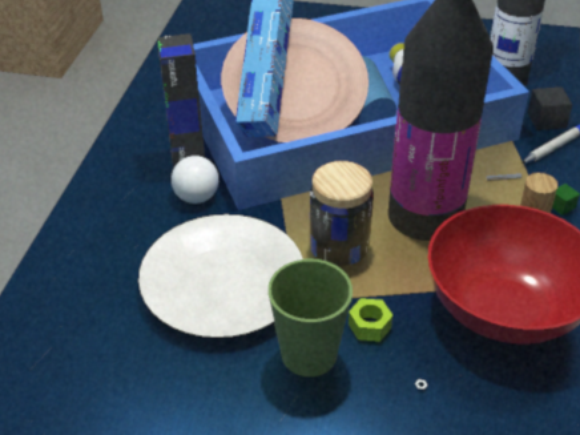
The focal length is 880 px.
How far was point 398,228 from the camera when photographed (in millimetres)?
1026

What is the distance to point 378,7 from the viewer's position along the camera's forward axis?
1255 millimetres

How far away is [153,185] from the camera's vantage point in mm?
1092

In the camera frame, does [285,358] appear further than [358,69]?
No

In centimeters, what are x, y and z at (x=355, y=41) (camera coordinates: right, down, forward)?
(9.4, -25.2, 127.0)

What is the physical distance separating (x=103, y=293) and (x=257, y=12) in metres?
0.400

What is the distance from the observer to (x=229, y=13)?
4.572 feet

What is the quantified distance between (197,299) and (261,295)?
0.227 feet

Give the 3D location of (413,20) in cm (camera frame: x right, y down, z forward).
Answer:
(17.7, -28.5, 128.2)

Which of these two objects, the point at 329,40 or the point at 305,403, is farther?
the point at 329,40

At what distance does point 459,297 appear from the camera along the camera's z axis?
0.945 metres

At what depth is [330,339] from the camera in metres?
0.838

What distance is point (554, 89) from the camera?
1.165 metres

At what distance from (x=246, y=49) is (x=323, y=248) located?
0.278 m

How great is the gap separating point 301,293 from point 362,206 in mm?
120

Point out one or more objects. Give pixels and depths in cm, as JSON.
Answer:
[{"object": "cube", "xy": [550, 108], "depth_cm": 114.2}, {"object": "ball", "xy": [194, 180], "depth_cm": 102.8}, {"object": "bowl", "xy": [515, 273], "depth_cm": 97.1}, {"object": "marker", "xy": [555, 144], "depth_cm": 112.7}]

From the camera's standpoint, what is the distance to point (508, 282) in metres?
0.965
